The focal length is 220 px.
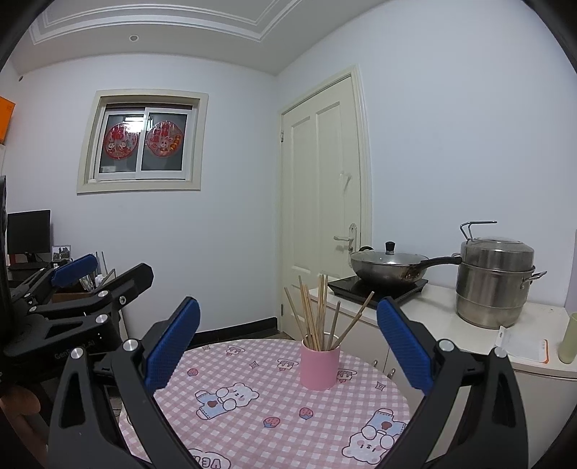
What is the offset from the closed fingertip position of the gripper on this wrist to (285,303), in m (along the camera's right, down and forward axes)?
(-0.022, 0.569, 1.776)

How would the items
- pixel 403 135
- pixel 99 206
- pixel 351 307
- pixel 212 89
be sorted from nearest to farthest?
1. pixel 351 307
2. pixel 403 135
3. pixel 99 206
4. pixel 212 89

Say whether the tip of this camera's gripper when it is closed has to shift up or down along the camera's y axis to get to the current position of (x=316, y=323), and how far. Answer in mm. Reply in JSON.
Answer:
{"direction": "down", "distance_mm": 154}

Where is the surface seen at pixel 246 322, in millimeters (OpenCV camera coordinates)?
(-366, 786, 1884)

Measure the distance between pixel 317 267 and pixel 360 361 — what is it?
1072 millimetres

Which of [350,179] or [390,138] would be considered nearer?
[390,138]

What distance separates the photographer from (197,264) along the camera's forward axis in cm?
163.2

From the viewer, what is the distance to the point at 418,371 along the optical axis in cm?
6.8

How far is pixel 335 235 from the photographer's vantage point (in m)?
1.391

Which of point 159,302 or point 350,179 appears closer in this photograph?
point 350,179

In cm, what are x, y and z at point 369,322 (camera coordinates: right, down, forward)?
(24.2, 25.7, 58.9)

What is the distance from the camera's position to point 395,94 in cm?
91.8

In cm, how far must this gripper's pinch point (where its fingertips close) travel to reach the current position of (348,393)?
39.3

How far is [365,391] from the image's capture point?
0.361 m

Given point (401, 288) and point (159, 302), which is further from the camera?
point (159, 302)

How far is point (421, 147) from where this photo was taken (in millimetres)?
858

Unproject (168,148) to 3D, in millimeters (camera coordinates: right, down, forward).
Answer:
(-962, -703, 1532)

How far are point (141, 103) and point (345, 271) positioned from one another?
81.54 inches

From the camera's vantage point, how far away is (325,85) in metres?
1.342

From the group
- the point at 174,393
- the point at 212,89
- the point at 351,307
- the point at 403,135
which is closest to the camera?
the point at 174,393

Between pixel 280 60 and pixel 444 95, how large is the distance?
1602mm

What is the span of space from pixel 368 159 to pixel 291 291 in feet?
3.941

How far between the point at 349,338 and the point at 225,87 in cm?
207.4

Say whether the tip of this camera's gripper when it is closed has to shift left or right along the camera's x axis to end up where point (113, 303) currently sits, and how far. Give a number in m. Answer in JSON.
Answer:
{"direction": "left", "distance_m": 0.098}

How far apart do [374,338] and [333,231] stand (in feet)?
2.939

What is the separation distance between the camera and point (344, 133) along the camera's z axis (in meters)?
1.264

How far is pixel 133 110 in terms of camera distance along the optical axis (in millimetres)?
1319
